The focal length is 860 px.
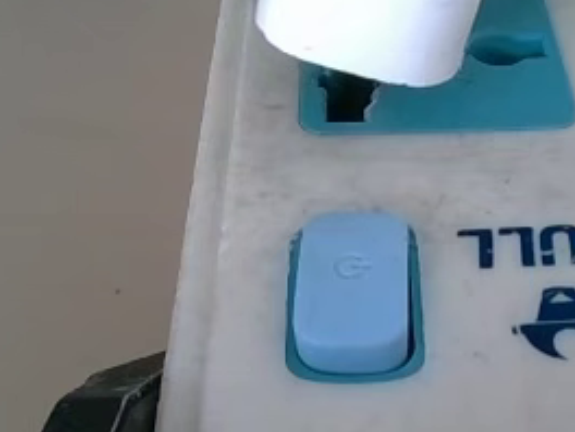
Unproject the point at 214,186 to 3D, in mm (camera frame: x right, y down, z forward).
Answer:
(-8, -3, 98)

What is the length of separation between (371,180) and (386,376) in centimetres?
2.5

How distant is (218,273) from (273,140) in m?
0.020

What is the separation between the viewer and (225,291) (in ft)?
0.283

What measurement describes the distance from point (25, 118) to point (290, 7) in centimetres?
9.3

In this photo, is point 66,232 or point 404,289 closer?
point 404,289

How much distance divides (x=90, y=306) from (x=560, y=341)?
8.0 cm

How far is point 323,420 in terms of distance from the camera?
75 mm

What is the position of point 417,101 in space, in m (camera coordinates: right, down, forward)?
(0.016, -0.014, 0.103)

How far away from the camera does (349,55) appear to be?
89mm

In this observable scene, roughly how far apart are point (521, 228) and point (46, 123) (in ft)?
0.345

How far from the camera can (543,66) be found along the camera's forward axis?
4.18 inches

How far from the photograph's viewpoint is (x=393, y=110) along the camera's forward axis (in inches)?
4.03

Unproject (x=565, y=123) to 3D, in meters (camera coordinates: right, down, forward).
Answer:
(0.032, -0.011, 0.099)

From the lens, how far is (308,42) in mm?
89

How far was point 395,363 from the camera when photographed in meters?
0.077

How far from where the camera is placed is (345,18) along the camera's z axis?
8.7cm

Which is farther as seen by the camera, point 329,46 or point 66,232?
point 66,232

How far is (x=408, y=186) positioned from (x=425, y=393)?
1.03 inches

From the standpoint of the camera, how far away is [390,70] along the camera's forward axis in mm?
90

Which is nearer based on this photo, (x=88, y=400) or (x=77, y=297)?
(x=88, y=400)
